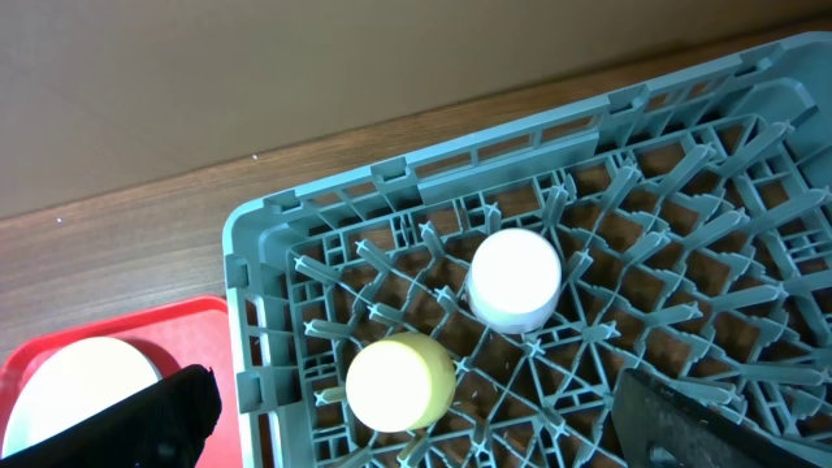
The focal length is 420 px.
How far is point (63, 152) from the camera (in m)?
0.427
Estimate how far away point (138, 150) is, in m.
0.443
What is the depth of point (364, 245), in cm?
33.3
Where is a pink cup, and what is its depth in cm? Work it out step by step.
Location: (512, 276)
Edges: (464, 280), (560, 280)
Span in pixels = 560 - 464 = 96 px
True span ≈ 6.3 cm
Distance = focal length · true span / span in pixels = 420 · 6.3 / 96 = 27.6 cm
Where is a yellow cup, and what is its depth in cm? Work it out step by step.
Location: (399, 381)
Edges: (359, 351), (435, 422)
Span in pixels = √((435 - 359)² + (422 - 351)²) = 104 px
True span ≈ 7.2 cm
Distance = focal length · true span / span in pixels = 420 · 7.2 / 104 = 29.1 cm
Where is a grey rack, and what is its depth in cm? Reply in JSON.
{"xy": [260, 222], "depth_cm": 37.2}
